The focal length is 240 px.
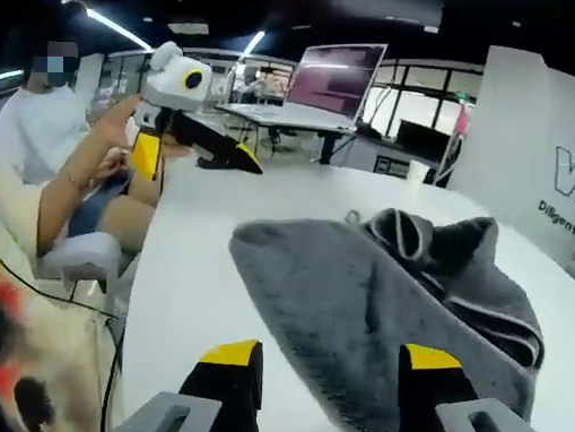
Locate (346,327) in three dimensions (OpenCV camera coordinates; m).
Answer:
(0.045, 0.088, 0.170)

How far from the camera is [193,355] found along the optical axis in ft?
0.45

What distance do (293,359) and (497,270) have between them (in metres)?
0.23

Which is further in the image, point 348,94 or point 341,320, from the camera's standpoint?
point 348,94

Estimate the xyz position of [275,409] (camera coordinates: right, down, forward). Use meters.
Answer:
(-0.013, 0.118, 0.112)

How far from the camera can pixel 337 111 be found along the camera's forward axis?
0.56 meters

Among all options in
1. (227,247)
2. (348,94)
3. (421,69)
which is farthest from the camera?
(421,69)

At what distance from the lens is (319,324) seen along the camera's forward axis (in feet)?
0.56

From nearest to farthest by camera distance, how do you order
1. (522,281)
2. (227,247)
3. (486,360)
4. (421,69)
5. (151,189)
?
1. (486,360)
2. (227,247)
3. (522,281)
4. (151,189)
5. (421,69)

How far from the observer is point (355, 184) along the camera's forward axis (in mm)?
580

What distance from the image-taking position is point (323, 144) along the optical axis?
73.9 cm

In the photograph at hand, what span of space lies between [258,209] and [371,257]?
178mm

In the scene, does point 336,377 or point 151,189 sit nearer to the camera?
point 336,377

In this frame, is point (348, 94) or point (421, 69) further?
point (421, 69)

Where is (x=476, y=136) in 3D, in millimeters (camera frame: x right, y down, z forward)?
(1987, -934, 1894)

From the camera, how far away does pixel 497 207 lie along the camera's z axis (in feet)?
5.84

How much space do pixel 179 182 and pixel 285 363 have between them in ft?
1.17

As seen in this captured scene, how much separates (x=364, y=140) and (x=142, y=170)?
2219 mm

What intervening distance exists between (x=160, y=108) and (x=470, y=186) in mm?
2772

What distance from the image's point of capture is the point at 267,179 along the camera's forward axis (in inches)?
19.09

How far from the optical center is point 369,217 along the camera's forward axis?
411 mm

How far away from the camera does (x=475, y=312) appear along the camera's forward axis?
0.17 m
